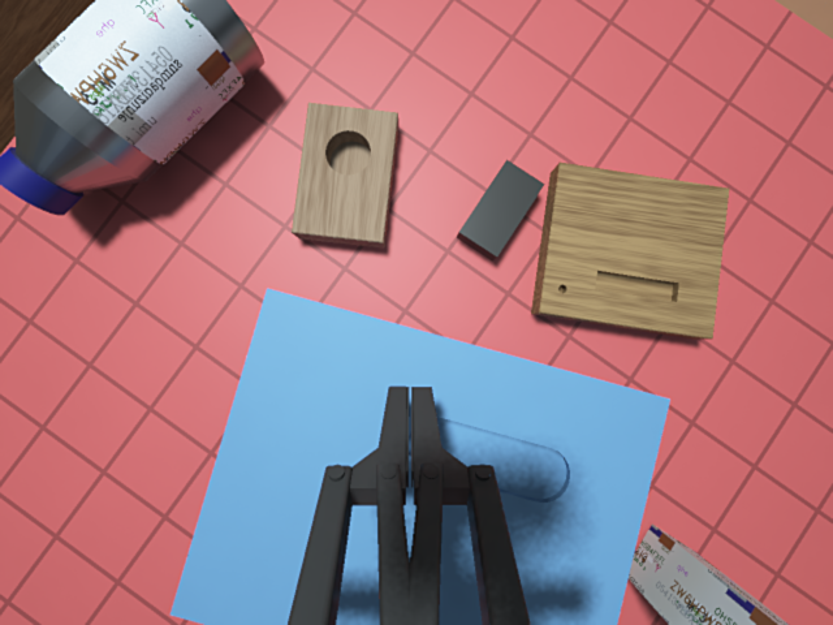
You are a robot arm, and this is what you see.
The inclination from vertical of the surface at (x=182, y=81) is 26°.
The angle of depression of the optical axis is 87°.
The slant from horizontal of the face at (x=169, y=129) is 86°.
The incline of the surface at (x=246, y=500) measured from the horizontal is 0°.
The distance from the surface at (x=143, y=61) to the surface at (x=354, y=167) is 98 millimetres.
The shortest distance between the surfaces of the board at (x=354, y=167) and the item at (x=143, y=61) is 29 millimetres.
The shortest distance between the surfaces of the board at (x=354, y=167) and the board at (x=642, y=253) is 85 millimetres.
